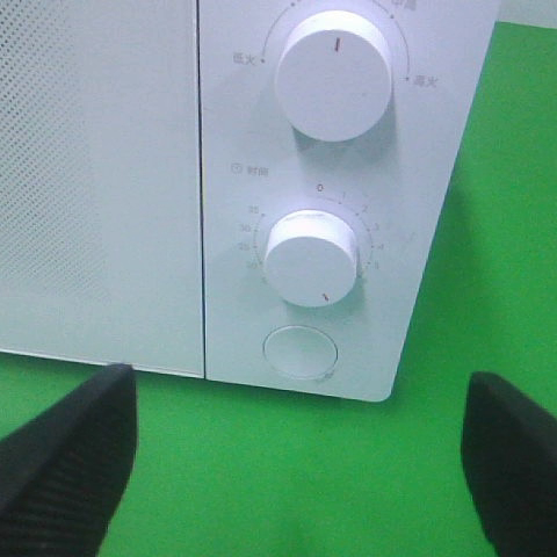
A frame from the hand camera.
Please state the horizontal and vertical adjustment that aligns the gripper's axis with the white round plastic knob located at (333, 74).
About 1.0 cm to the right and 6.1 cm up.
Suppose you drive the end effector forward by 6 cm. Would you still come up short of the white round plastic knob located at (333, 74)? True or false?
true
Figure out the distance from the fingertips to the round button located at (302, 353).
About 15.2 cm straight-line.
